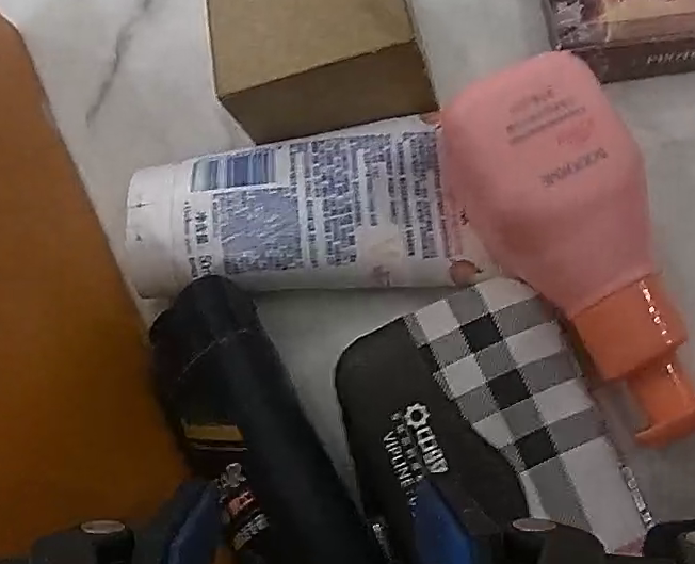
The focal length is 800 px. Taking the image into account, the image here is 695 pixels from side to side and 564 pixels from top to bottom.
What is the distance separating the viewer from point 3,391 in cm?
14.6

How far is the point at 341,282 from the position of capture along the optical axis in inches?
8.74

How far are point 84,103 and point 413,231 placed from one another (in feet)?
0.473

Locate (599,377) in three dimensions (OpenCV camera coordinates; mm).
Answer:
(67, 25, 204)

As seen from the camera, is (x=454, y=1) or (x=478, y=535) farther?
(x=454, y=1)

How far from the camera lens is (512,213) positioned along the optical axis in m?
0.184

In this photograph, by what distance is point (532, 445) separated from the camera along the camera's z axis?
0.184 m

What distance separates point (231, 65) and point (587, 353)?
124 mm

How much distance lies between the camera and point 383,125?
9.11 inches

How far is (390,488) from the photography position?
19.1cm

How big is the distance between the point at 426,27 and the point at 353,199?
7.2 cm

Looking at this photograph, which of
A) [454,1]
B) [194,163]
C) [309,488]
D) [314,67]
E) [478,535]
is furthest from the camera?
[454,1]

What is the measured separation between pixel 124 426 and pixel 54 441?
0.114 feet

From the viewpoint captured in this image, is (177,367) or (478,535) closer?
(478,535)

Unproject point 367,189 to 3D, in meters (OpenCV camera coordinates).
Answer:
(0.006, -0.026, 0.224)

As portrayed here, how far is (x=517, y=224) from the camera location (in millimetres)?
184

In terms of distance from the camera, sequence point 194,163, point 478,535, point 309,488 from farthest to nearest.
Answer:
point 194,163
point 309,488
point 478,535

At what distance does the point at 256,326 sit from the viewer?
8.16 inches

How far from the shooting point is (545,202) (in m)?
0.180

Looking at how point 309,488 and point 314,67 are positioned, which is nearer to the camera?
point 309,488

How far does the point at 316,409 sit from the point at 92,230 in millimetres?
97

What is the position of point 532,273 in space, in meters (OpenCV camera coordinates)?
(0.045, -0.002, 0.192)

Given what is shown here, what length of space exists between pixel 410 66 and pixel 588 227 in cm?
6.8
